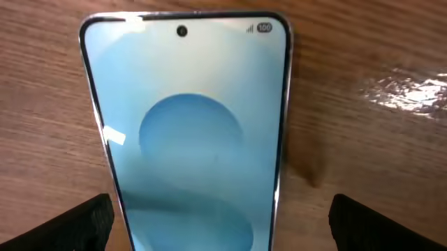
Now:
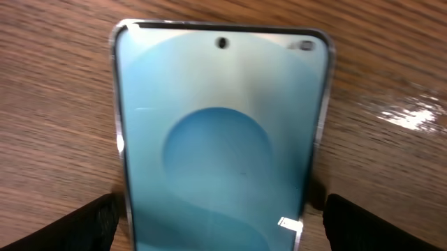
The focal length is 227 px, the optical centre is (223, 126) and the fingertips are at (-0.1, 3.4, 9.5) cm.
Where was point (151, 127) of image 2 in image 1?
[125, 116]
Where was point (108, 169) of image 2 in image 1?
[96, 156]
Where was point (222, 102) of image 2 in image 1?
[188, 88]
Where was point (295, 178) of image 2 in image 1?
[267, 155]
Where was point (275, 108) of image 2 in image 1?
[239, 91]
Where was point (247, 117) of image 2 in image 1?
[215, 101]
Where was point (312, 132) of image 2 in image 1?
[281, 112]
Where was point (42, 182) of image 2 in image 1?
[39, 170]
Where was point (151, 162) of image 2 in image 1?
[130, 147]
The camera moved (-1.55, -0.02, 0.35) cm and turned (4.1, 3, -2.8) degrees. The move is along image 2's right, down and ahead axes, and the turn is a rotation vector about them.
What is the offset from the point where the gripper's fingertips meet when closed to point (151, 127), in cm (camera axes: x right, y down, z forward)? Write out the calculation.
Match in image 1: (125, 116)
Lens distortion: small
Corrected for the turn = (125, 116) rotated by (-4.1, -3, 2.8) degrees = (111, 127)
Parallax in x = 111 − 151 = -40 px
Pixels from centre = 111 − 223 = -112 px
Depth = (focal length × move right − pixels from centre × move ahead) / parallax = (227 × (-1.55) − (-112) × 0.35) / (-40) = (-351.85 − (-39.2)) / (-40) = -312.65 / (-40) = 7.8 cm
Right of the camera = (x − centre x) × depth / focal length = (151 − 223) × 7.8 / 227 = -2.5 cm
Down from the camera = (y − centre y) × depth / focal length = (127 − 126) × 7.8 / 227 = 0.0 cm
Offset = (right, down, depth) − fingertips = (-2.5, 0.0, 7.8) − (-0.1, 3.4, 9.5) = (-2.4, -3.4, -1.7) cm
If I closed now, would that point be between the fingertips? no
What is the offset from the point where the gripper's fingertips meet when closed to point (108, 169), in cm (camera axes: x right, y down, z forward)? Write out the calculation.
Match in image 1: (96, 156)
Lens distortion: small
Corrected for the turn = (96, 156) rotated by (-4.1, -3, 2.8) degrees = (77, 167)
Parallax in x = 77 − 108 = -31 px
Pixels from centre = 77 − 223 = -146 px
Depth = (focal length × move right − pixels from centre × move ahead) / parallax = (227 × (-1.55) − (-146) × 0.35) / (-31) = (-351.85 − (-51.1)) / (-31) = -300.75 / (-31) = 9.7 cm
Right of the camera = (x − centre x) × depth / focal length = (108 − 223) × 9.7 / 227 = -4.9 cm
Down from the camera = (y − centre y) × depth / focal length = (169 − 126) × 9.7 / 227 = 1.8 cm
Offset = (right, down, depth) − fingertips = (-4.9, 1.8, 9.7) − (-0.1, 3.4, 9.5) = (-4.8, -1.6, 0.2) cm
If I closed now, would that point be between the fingertips? maybe
